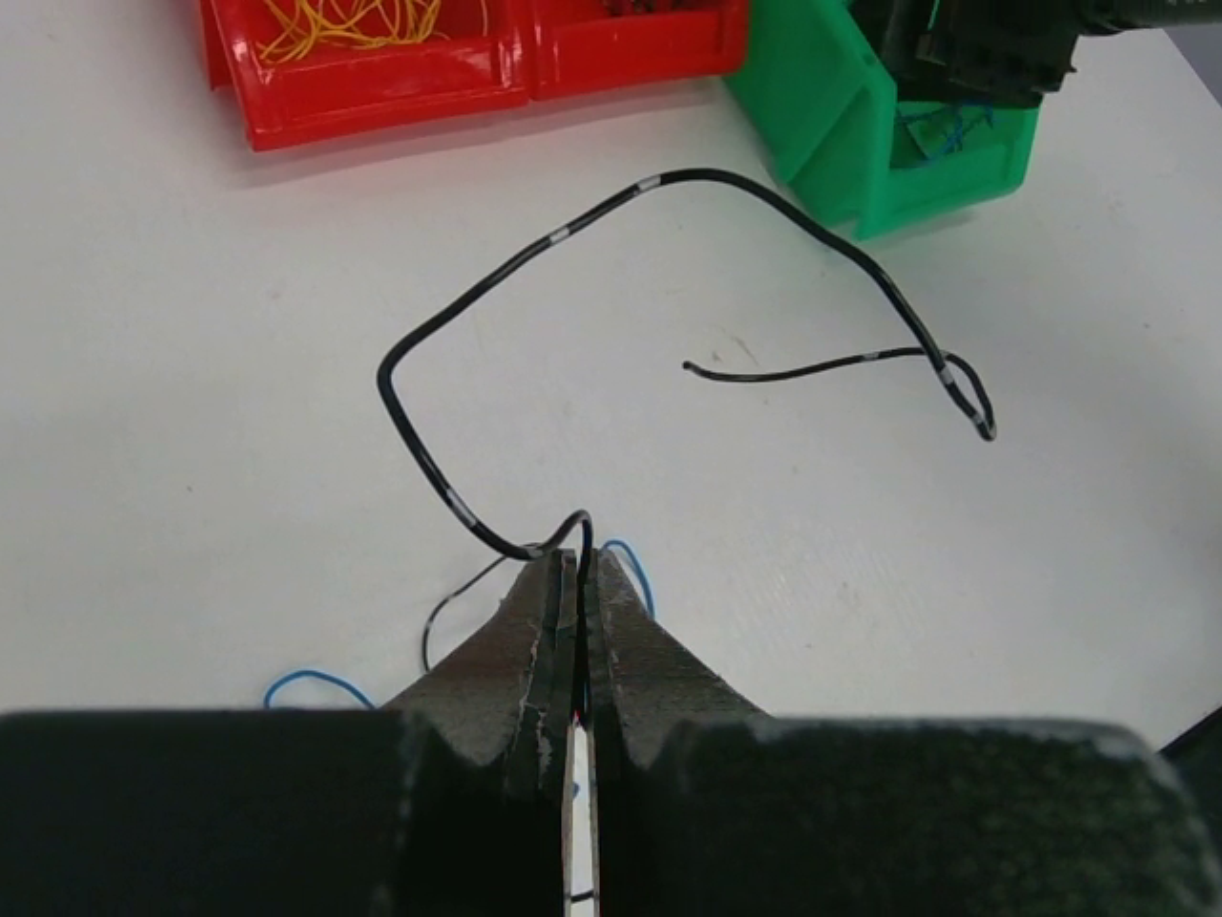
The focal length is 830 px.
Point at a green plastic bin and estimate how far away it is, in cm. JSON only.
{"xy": [863, 172], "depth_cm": 37.5}
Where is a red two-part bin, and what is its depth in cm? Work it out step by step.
Position in the image: (516, 52)
Edges: (209, 75), (701, 75)
Span in the image = 701 - 209 = 492 px
Physical span ≈ 22.1 cm
Depth = focal length · physical span / span in the image = 830 · 22.1 / 492 = 37.3 cm
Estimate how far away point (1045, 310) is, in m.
0.45
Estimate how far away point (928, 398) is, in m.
0.40
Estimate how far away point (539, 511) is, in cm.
31.8
